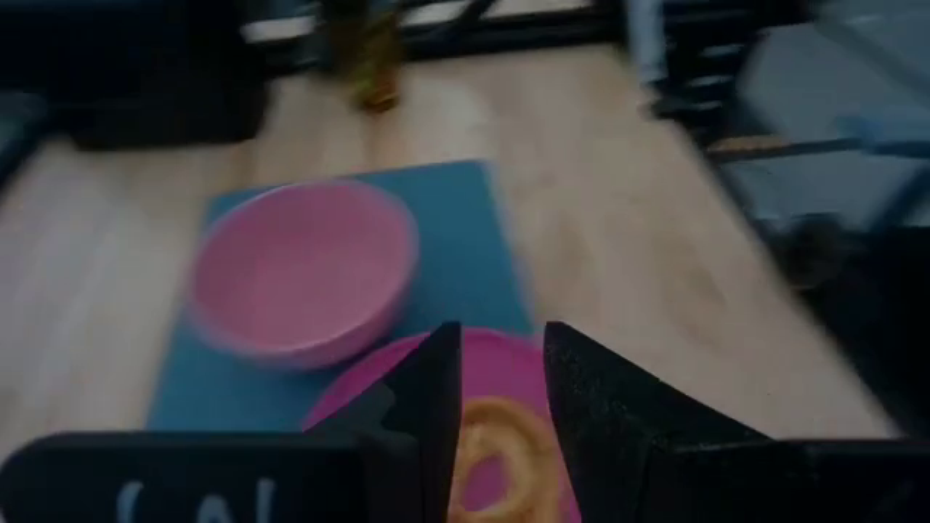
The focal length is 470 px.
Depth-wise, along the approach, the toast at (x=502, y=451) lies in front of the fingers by 5.0in.
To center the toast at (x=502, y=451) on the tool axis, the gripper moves 0.4in to the right and 5.6in down.
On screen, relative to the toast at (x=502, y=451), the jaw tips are higher.
